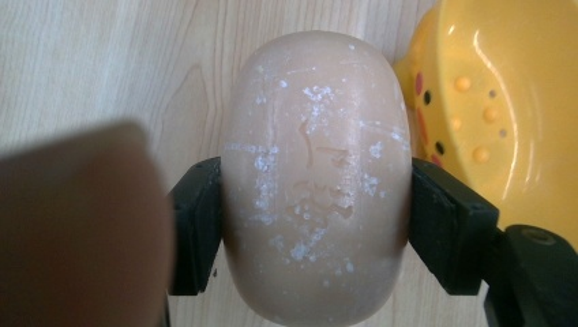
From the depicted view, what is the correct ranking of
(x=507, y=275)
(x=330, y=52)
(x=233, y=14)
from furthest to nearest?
(x=233, y=14)
(x=330, y=52)
(x=507, y=275)

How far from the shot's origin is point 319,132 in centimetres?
7.4

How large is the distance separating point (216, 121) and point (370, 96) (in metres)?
0.099

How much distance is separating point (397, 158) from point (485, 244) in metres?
0.028

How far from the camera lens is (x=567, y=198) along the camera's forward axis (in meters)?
0.133

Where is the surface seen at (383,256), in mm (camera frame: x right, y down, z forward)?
(25, 25, 78)

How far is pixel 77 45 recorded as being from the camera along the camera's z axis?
15.4cm

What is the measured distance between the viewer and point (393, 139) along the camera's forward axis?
0.260 feet

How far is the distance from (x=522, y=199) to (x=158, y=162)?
0.593 ft

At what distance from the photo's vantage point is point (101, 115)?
152mm

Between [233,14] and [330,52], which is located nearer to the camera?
[330,52]

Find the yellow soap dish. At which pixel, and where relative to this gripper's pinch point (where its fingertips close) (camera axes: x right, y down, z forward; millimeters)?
[503, 108], offset (96, -33, 31)

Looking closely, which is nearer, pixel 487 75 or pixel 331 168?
pixel 331 168

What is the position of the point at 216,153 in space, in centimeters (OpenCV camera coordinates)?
(-3.8, -0.5, 15.6)

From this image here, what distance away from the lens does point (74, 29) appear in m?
0.154

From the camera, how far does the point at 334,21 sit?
0.545ft

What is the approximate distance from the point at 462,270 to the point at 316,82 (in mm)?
57

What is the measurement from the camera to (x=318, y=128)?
7.4 centimetres
